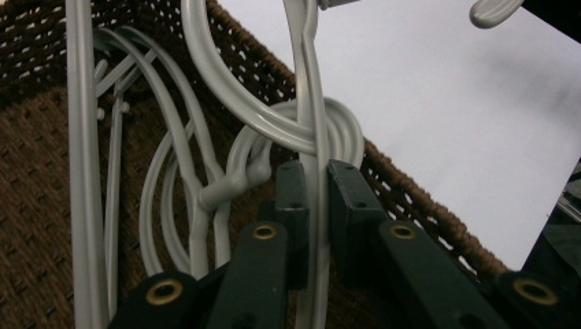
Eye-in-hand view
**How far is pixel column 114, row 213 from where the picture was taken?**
Depth: 8.7 inches.

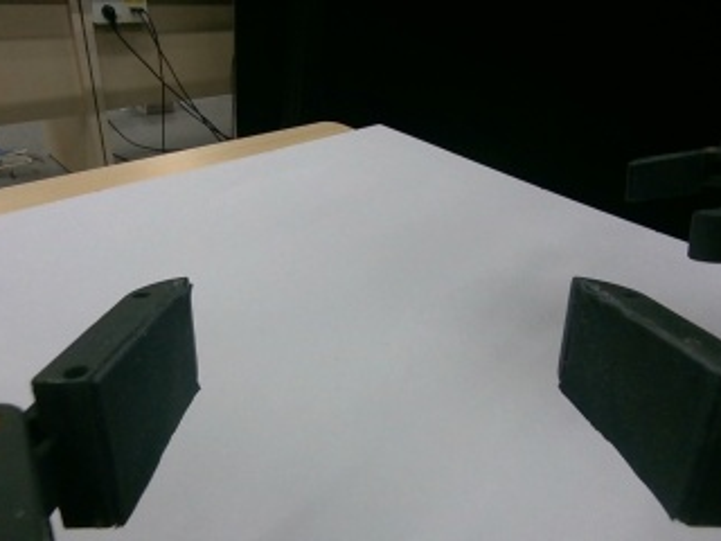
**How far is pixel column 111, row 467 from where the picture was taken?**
Depth: 2.6 inches.

